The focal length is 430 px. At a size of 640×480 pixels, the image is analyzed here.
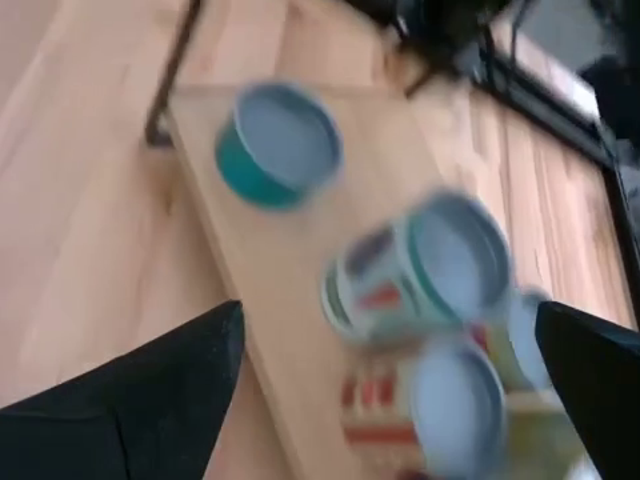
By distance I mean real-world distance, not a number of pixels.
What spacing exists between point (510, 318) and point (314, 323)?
0.115 m

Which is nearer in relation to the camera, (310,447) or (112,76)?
(310,447)

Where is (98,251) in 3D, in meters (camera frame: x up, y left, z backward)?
(-0.006, 0.117, -0.238)

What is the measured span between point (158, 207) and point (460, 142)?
32.2cm

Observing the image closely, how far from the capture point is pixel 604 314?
489 mm

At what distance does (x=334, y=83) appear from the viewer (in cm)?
37.9

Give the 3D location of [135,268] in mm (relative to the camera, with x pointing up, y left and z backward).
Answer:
(-16, 100, -244)

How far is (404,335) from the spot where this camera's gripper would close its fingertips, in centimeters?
10.8

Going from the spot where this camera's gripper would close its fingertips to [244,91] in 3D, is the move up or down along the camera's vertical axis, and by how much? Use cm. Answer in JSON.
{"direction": "up", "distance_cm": 9.7}

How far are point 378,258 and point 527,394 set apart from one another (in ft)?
0.404

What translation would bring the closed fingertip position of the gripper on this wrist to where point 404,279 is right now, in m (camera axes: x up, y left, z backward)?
(0.002, -0.018, -0.079)

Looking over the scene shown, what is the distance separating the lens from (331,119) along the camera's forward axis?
0.826 ft

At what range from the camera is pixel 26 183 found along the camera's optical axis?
0.764 ft

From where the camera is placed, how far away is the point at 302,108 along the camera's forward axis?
0.245 meters

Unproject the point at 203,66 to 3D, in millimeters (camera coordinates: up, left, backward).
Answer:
(124, 82, -315)

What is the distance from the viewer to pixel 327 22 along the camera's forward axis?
403mm

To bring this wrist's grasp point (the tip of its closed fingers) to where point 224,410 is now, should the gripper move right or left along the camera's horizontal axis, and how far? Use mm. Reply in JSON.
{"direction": "left", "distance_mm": 40}

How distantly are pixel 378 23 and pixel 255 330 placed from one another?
1.193 ft

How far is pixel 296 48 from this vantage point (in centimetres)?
37.0

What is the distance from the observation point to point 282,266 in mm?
237

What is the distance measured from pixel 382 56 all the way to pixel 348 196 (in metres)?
0.222

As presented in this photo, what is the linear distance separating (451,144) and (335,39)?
6.15 inches

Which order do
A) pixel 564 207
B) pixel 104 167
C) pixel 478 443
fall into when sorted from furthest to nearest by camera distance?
pixel 564 207 → pixel 104 167 → pixel 478 443

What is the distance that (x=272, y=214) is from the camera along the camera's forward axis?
9.66 inches

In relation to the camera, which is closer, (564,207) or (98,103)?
(98,103)

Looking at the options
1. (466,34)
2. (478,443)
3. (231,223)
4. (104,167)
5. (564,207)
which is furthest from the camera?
(564,207)

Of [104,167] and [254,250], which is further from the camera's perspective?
[104,167]
